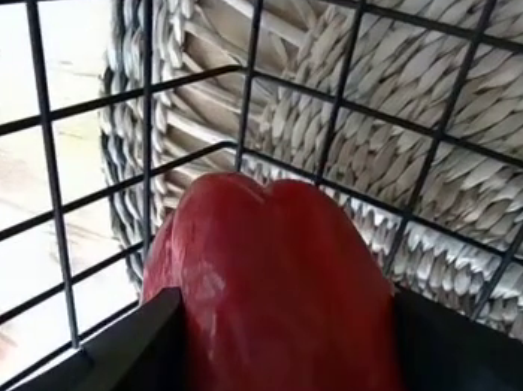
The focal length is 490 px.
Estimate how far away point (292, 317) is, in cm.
8.4
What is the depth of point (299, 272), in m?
0.09
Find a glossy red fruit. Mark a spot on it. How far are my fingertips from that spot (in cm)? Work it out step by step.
Where the fingertips would meet: pixel (299, 313), depth ≈ 11.0 cm
Glossy red fruit: pixel (274, 300), depth ≈ 8.5 cm
Ahead = object depth − fingertip depth = 8.5 − 11.0 = -2.5 cm
Right of the fingertips ≈ -0.7 cm
Down from the fingertips ≈ -0.7 cm
Total distance = √(ahead² + right² + down²) = √((-2.5)² + (-0.7)² + (-0.7)²) = 2.7 cm
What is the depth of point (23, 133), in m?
0.24
